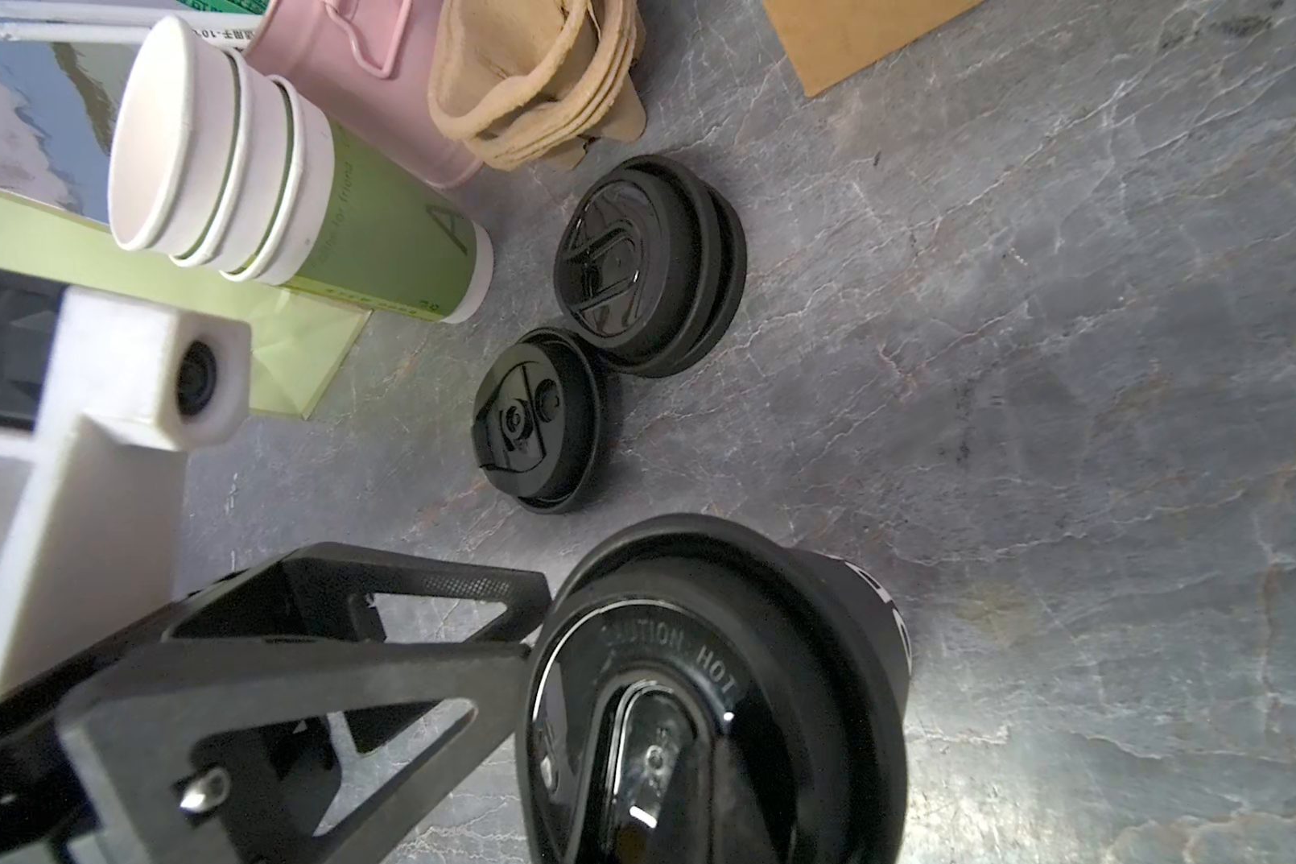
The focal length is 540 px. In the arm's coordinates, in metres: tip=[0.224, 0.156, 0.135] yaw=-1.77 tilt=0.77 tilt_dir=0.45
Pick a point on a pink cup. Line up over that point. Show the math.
Pink cup: pixel (336, 51)
Where the gripper would land: (872, 647)
Gap right in the image: about -0.232 m
Gap up in the image: about 0.262 m
Image right, in the arm's axes = (cos(yaw), sin(yaw)) = (cos(-1.77), sin(-1.77)) = (-0.198, -0.980)
Image up, in the arm's axes = (-sin(yaw), cos(yaw)) = (0.980, -0.198)
Move = gap right * image right + gap up * image up = -0.232 * (-0.198, -0.980) + 0.262 * (0.980, -0.198) = (0.303, 0.175) m
Goal = tip + move = (0.224, 0.156) + (0.303, 0.175) = (0.527, 0.331) m
Distance to move = sqrt(0.303^2 + 0.175^2) = 0.350 m
Lined up before moving (within 0.02 m)? 0.350 >= 0.02, so no
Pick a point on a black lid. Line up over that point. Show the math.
Black lid: pixel (539, 404)
Where the gripper would land: (872, 647)
Gap right in the image: about -0.149 m
Gap up in the image: about 0.097 m
Image right, in the arm's axes = (cos(yaw), sin(yaw)) = (cos(-1.77), sin(-1.77)) = (-0.198, -0.980)
Image up, in the arm's axes = (-sin(yaw), cos(yaw)) = (0.980, -0.198)
Move = gap right * image right + gap up * image up = -0.149 * (-0.198, -0.980) + 0.097 * (0.980, -0.198) = (0.125, 0.127) m
Goal = tip + move = (0.224, 0.156) + (0.125, 0.127) = (0.349, 0.283) m
Distance to move = sqrt(0.125^2 + 0.127^2) = 0.178 m
Lined up before moving (within 0.02 m)? 0.178 >= 0.02, so no
